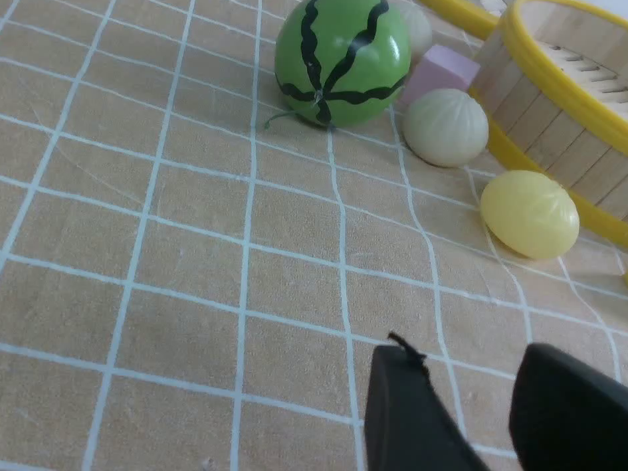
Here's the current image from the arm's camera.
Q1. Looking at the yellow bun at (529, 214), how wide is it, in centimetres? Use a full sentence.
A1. In reality, the yellow bun at (529, 214) is 5cm wide.

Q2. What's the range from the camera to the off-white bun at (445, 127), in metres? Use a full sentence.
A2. The off-white bun at (445, 127) appears at a camera distance of 0.36m.

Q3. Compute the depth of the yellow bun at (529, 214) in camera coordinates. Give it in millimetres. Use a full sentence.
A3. Looking through the camera, the yellow bun at (529, 214) is about 322mm away.

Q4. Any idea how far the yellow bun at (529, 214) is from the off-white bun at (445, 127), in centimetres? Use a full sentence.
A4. As the crow flies, the yellow bun at (529, 214) to the off-white bun at (445, 127) is 7cm.

